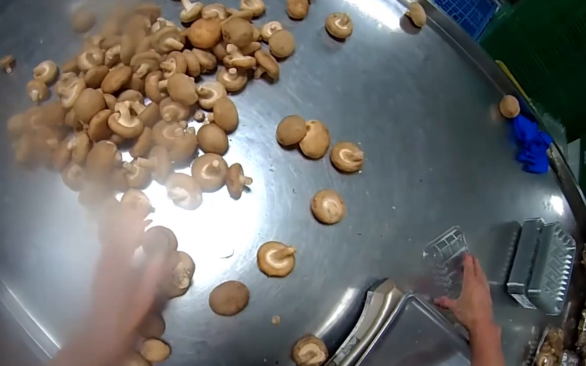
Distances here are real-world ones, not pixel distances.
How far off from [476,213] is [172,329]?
615 mm

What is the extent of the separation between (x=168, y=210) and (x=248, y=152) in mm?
155

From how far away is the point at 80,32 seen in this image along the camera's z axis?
0.472m

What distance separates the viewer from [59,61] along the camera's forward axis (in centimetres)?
44.7

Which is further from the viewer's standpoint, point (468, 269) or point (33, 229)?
point (468, 269)

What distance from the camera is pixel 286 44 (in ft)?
1.762

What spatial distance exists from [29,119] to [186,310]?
417mm

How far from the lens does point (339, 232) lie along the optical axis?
0.505 m

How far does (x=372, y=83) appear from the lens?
0.589 meters

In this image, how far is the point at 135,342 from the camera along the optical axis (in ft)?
1.195

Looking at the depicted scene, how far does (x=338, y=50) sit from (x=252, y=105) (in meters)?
0.218

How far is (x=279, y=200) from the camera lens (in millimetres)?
496

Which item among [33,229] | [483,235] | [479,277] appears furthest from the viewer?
[483,235]

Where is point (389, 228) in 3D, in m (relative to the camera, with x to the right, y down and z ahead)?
(0.168, 0.074, 0.530)

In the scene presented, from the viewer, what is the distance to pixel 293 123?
485 millimetres

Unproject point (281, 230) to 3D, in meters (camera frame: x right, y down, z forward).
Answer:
(-0.018, 0.073, 0.486)

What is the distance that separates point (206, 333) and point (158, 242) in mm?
155

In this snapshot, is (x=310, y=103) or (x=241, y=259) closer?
(x=241, y=259)

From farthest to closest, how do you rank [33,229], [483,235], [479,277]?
[483,235], [479,277], [33,229]

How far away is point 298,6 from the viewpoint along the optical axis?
1.822ft

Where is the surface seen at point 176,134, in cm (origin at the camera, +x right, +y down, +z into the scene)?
(-16.8, -7.4, 44.1)

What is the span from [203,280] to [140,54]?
36.4cm

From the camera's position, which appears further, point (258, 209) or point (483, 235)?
point (483, 235)
